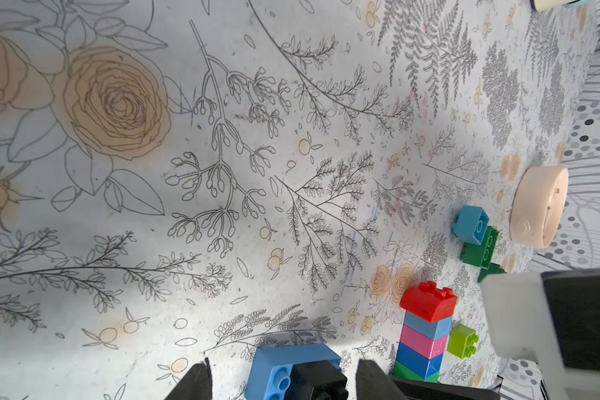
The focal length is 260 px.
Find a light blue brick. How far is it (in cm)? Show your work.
Pixel: (273, 362)
Opposite edges: (246, 399), (317, 343)
Apparent span = √((317 - 246)² + (399 - 343)²) = 90 px
Real span ≈ 5.9 cm
Depth = focal length · real span / apparent span = 260 · 5.9 / 90 = 17.0 cm
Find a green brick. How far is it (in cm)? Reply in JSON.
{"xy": [474, 254], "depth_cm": 31.6}
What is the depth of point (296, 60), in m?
0.15
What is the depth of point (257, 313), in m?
0.16
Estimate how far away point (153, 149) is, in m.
0.11
